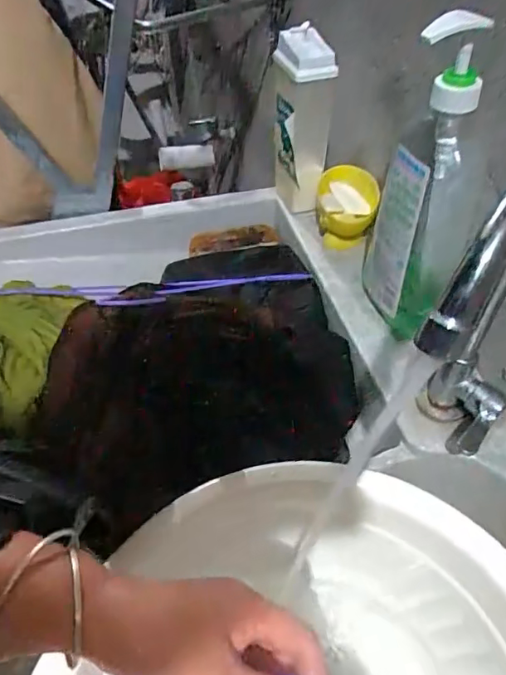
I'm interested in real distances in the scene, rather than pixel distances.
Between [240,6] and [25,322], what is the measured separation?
2.492ft

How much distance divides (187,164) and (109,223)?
3.798 ft

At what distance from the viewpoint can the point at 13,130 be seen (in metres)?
0.624

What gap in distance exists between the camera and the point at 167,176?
185.1 cm

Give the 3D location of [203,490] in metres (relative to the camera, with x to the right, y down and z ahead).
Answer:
(-0.040, 0.123, 0.424)

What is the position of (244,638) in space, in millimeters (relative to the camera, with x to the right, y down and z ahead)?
(-4, 149, 262)

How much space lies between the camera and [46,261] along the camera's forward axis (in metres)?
0.677

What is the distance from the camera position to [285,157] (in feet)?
2.102

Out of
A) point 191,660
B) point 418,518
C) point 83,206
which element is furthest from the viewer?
point 83,206

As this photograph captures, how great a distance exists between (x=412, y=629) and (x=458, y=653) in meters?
0.040

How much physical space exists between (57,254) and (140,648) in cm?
53.4

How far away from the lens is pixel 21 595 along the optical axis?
0.790 ft

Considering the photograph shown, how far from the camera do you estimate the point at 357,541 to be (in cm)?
49.7

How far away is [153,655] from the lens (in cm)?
24.9

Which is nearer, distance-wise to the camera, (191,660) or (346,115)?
(191,660)

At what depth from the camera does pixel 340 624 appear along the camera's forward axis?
1.592 ft

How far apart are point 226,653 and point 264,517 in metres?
0.184

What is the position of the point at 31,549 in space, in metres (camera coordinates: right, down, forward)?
(-0.105, 0.100, 0.250)

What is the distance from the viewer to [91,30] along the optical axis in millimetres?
1011

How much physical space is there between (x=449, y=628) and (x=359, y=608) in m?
0.079

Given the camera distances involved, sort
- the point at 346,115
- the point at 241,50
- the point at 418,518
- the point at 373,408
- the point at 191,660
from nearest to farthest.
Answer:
the point at 191,660 < the point at 418,518 < the point at 373,408 < the point at 346,115 < the point at 241,50

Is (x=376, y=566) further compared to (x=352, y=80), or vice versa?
(x=352, y=80)

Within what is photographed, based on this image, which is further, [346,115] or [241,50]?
[241,50]
